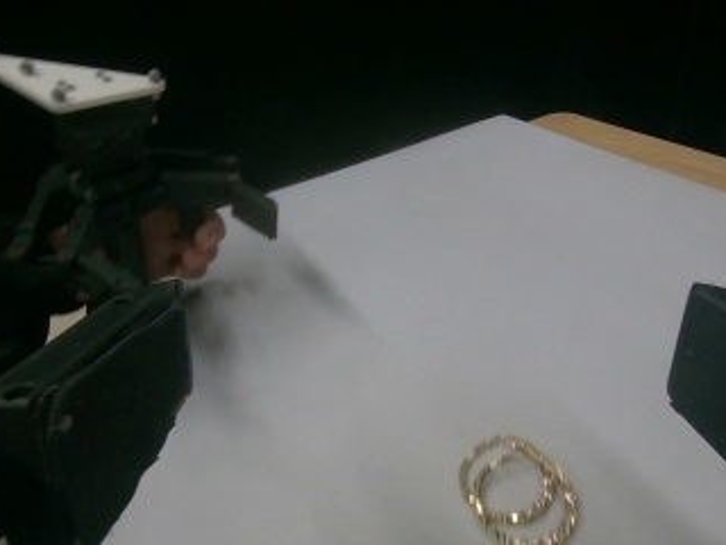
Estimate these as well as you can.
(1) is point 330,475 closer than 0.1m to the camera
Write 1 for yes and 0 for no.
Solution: 0
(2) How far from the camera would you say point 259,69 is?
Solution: Somewhere near 75.7cm.
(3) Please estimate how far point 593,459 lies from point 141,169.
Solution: That's roughly 30.2cm.
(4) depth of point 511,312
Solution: Looks like 32.3cm.
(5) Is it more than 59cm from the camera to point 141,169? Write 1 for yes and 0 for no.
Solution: 0
